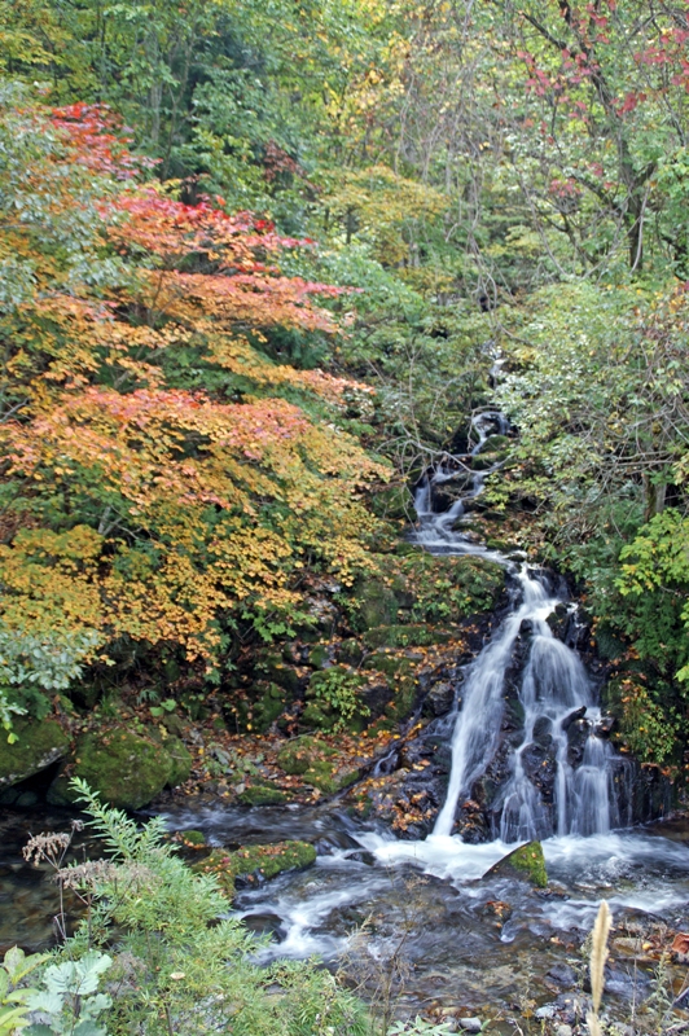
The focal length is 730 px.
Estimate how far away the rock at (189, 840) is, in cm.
743.8
